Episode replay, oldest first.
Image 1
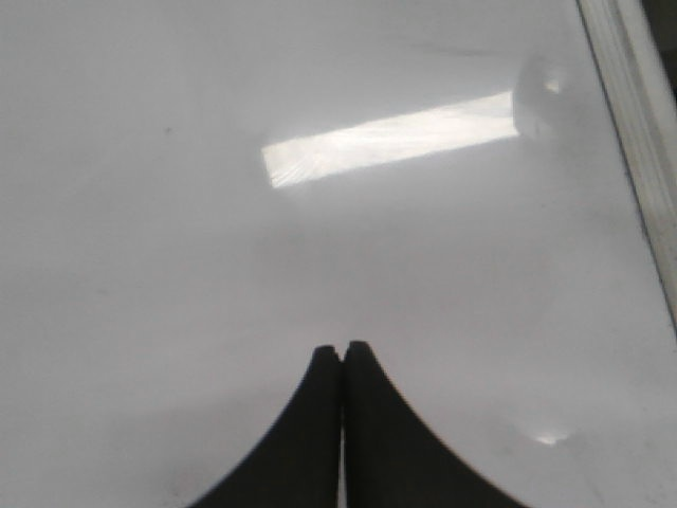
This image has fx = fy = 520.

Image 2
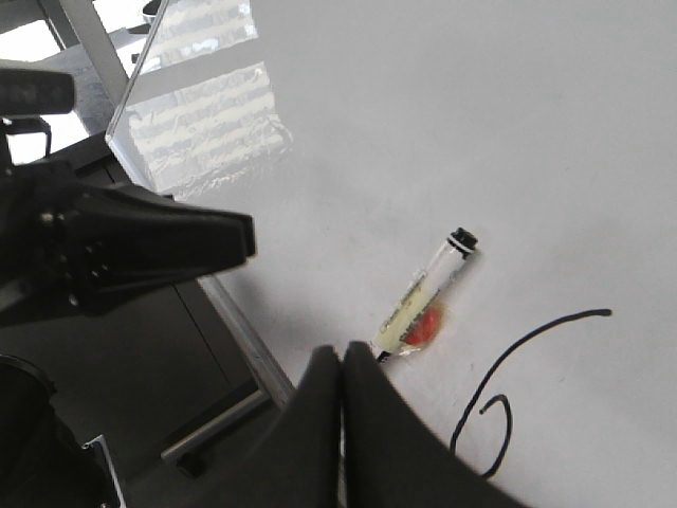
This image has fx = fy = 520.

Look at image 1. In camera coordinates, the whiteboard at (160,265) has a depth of 19.7 centimetres.
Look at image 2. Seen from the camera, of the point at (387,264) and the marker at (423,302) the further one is the point at (387,264).
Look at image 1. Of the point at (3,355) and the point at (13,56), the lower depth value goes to the point at (3,355).
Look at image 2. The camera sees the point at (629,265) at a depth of 23.3 centimetres.
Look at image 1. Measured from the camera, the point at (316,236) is 19.2 centimetres away.
